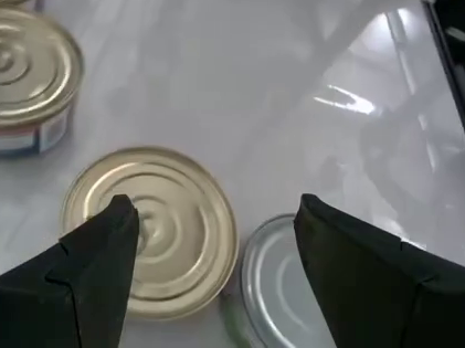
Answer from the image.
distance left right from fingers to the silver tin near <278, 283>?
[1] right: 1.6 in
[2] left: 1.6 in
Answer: [1]
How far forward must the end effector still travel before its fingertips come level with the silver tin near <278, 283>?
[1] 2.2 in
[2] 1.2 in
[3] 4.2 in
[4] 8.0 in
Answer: [1]
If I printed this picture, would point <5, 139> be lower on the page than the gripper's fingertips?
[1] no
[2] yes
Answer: [1]
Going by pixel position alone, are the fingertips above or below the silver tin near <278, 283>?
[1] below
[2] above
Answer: [2]
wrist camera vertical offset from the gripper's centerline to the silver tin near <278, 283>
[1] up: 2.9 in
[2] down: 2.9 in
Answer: [2]
